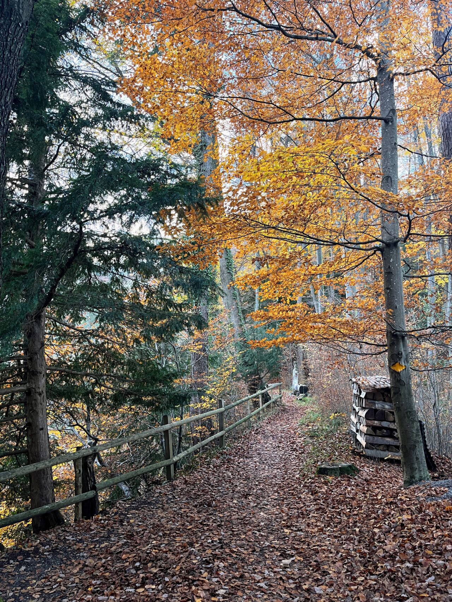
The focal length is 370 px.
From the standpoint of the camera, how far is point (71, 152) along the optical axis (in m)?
6.35

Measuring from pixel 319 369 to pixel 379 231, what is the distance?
10159mm

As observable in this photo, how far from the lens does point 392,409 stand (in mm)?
8016

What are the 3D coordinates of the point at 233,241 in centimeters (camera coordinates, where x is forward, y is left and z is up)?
(647, -13, 104)

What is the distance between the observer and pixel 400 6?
5.84 m

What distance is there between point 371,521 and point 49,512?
4.60m

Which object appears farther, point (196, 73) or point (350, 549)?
point (196, 73)

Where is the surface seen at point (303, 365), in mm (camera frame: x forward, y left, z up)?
(24797, -5219, -4355)

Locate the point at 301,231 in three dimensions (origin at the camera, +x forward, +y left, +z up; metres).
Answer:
(5.98, -1.21, 1.13)

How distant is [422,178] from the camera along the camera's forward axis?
548 centimetres

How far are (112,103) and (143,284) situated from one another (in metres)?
3.14

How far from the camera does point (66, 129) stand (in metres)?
5.88

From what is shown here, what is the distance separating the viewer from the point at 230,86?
18.6ft

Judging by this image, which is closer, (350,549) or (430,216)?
(350,549)

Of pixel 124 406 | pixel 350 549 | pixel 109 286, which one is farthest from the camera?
pixel 124 406

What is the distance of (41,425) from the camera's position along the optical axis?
627 cm

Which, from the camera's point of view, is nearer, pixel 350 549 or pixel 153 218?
pixel 350 549

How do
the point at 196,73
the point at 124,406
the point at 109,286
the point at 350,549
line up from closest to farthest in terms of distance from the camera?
1. the point at 350,549
2. the point at 196,73
3. the point at 109,286
4. the point at 124,406

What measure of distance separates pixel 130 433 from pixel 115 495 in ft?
5.03

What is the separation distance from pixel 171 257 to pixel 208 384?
6.89m

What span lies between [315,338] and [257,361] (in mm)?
9783

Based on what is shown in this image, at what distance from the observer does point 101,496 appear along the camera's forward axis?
11.1 m

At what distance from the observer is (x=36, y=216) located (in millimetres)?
5422
